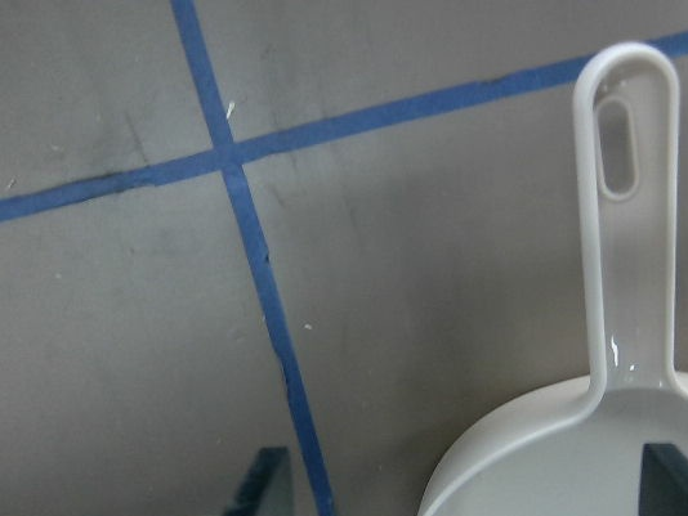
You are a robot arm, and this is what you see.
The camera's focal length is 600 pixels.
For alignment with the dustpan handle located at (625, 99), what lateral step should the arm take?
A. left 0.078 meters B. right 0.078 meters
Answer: B. right 0.078 meters
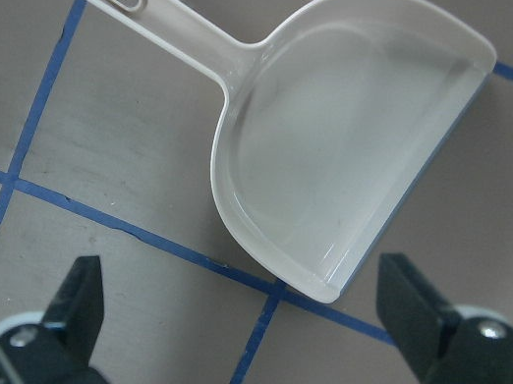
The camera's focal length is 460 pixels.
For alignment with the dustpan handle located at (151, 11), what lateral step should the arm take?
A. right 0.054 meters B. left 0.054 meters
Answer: B. left 0.054 meters
